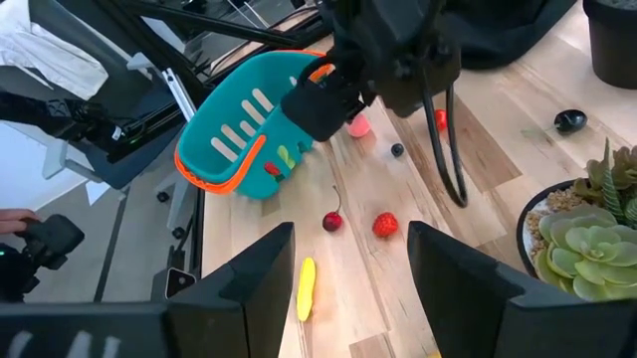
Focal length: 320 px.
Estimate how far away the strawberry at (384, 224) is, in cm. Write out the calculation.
True size ≈ 2.9 cm
Edge pixels: (373, 232), (396, 217)
Apparent size = sqrt((396 - 373)^2 + (232 - 217)^2) = 27 px
Distance from the camera = focal length * true size / apparent size = 320 * 2.9 / 27 = 34.4 cm
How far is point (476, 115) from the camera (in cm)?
38.1
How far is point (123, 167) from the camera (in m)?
1.48
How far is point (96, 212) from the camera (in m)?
2.53
